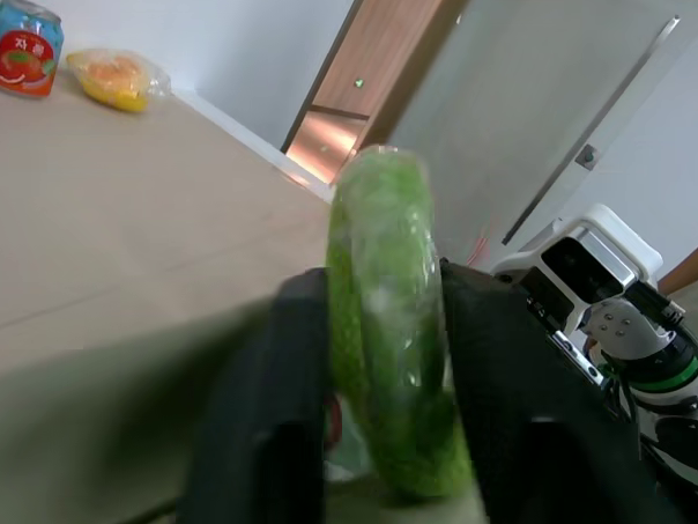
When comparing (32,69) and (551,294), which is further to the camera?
(32,69)

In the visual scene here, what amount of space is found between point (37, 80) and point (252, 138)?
0.343m

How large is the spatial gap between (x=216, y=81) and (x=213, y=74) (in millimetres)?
17

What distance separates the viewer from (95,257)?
0.341 meters

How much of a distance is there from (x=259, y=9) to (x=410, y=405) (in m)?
0.910

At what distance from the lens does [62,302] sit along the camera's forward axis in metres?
0.292

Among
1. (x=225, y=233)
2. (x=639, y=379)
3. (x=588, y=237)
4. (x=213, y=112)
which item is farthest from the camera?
(x=213, y=112)

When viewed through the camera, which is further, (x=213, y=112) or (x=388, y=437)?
(x=213, y=112)

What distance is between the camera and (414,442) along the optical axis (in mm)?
85

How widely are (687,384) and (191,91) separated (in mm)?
821

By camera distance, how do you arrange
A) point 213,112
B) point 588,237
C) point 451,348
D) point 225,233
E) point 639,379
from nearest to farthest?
1. point 451,348
2. point 588,237
3. point 639,379
4. point 225,233
5. point 213,112

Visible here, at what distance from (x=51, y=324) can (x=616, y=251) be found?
329mm

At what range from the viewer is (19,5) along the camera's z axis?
0.432 metres

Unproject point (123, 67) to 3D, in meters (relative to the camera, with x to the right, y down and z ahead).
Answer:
(-0.275, -0.236, 0.542)

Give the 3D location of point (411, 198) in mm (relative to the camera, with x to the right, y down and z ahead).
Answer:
(13, -13, 94)

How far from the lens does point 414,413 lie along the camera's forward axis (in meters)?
0.084

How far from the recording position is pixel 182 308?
34.7cm

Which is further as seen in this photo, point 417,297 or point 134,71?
point 134,71

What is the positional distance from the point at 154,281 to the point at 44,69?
28.7 centimetres

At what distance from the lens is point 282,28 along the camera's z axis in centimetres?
91.5

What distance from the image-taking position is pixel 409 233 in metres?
0.090

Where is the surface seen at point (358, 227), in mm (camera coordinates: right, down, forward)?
(2, -7, 94)

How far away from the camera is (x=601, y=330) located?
0.341 metres
